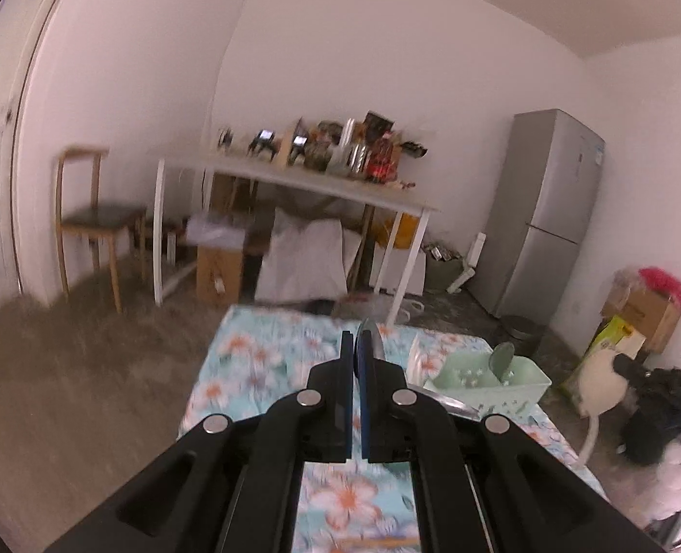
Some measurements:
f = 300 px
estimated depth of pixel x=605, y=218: 5ft
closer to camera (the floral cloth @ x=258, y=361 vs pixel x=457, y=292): the floral cloth @ x=258, y=361
